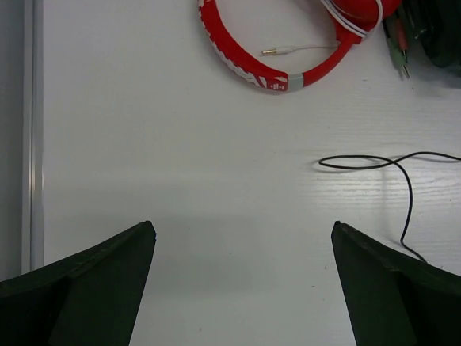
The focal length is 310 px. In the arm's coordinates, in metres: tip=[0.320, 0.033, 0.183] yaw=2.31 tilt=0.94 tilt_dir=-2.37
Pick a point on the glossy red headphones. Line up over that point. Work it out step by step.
Glossy red headphones: pixel (356, 17)
Going straight down, the gripper lands at: (257, 220)
Error right in the picture ≈ 0.098 m
Error up in the picture ≈ 0.189 m
Picture right, in the arm's axes = (cos(yaw), sin(yaw)) = (cos(2.31), sin(2.31)) = (-0.674, 0.739)
Picture up, in the arm's axes = (-sin(yaw), cos(yaw)) = (-0.739, -0.674)
Move = error right × picture right + error up × picture up = 0.098 × (-0.674, 0.739) + 0.189 × (-0.739, -0.674) = (-0.206, -0.055) m
Target = tip + move = (0.320, 0.033) + (-0.206, -0.055) = (0.114, -0.022) m
Length of the move = √((-0.206)² + (-0.055)²) = 0.213 m
Lined up before the move (within 0.02 m)? 0.213 ≥ 0.02, so no
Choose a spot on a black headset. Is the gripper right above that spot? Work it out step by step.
Black headset: pixel (460, 32)
Going straight down, the gripper lands at: (257, 220)
Error right in the picture ≈ 0.177 m
Error up in the picture ≈ 0.158 m
Picture right, in the arm's axes = (cos(yaw), sin(yaw)) = (cos(2.31), sin(2.31)) = (-0.674, 0.739)
Picture up, in the arm's axes = (-sin(yaw), cos(yaw)) = (-0.739, -0.674)
Move = error right × picture right + error up × picture up = 0.177 × (-0.674, 0.739) + 0.158 × (-0.739, -0.674) = (-0.236, 0.024) m
Target = tip + move = (0.320, 0.033) + (-0.236, 0.024) = (0.084, 0.057) m
Length of the move = √((-0.236)² + 0.024²) = 0.237 m
Lined up (within 0.02 m)? 0.237 ≥ 0.02, so no
